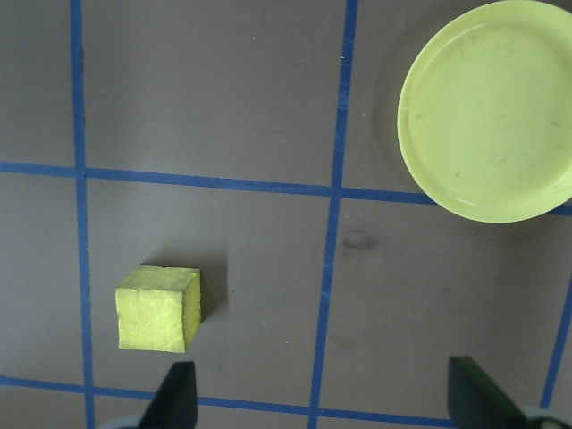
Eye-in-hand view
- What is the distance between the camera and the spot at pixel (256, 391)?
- 0.439 metres
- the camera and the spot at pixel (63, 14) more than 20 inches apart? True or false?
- False
